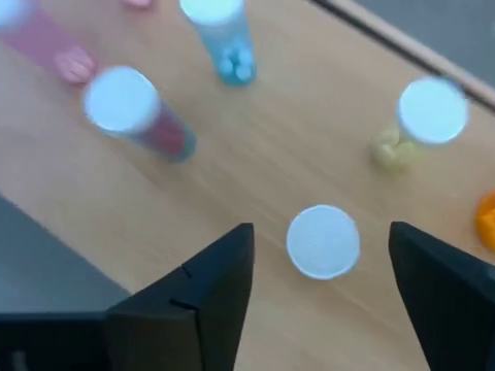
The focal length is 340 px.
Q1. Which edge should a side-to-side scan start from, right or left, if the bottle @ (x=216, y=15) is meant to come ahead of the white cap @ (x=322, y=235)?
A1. Left.

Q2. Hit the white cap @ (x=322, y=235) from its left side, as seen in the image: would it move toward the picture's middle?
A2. No.

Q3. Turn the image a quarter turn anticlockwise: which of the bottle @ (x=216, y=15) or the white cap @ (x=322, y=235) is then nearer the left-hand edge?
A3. The bottle.

